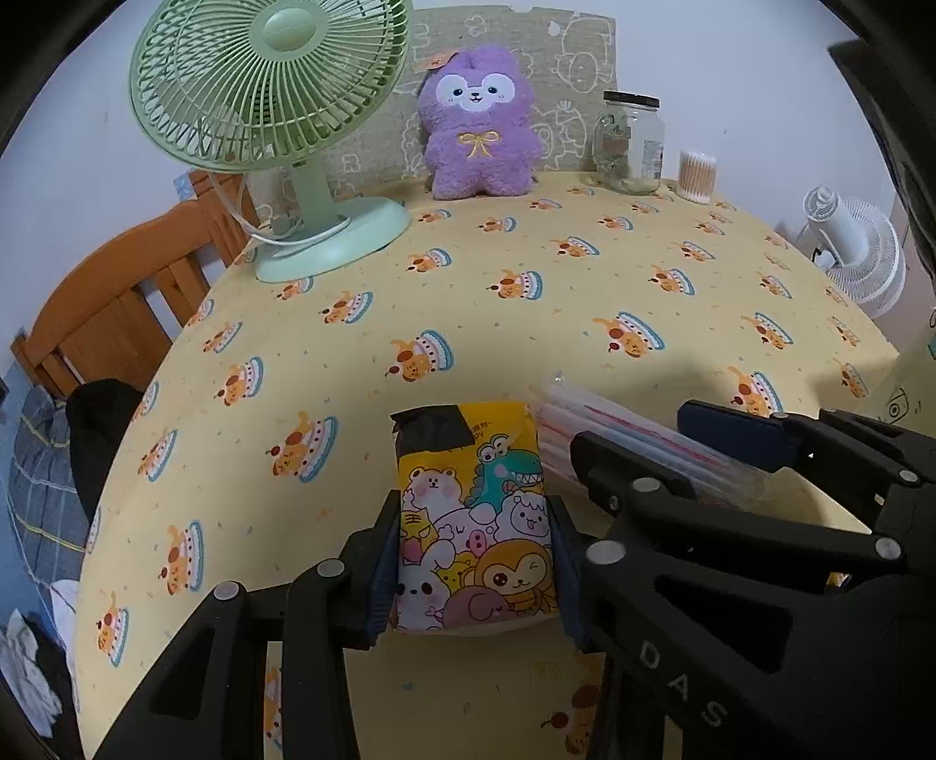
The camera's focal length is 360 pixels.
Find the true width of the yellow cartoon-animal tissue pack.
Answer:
About 4.3 cm.
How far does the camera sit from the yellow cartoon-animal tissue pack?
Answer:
About 9.6 cm.
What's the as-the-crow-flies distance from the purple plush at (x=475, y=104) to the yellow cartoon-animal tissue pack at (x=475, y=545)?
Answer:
About 42.4 cm.
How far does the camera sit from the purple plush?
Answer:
About 29.3 cm.
